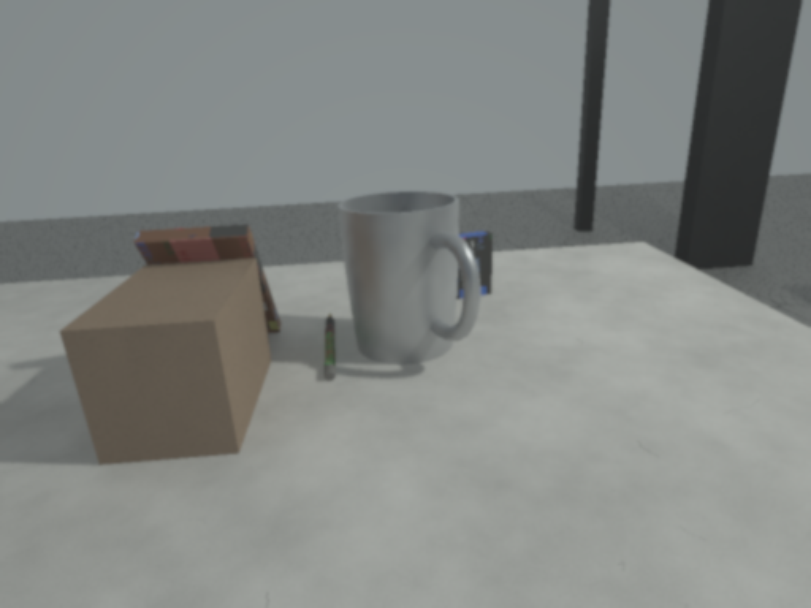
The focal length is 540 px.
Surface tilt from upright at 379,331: 4 deg
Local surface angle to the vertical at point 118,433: 0 deg
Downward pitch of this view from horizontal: 21 deg
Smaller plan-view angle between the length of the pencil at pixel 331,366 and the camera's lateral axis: 83 deg
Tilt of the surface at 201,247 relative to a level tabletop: 58 deg
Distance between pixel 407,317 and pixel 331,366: 5.6 centimeters
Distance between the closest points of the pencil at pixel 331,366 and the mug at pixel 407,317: 1.5 centimeters
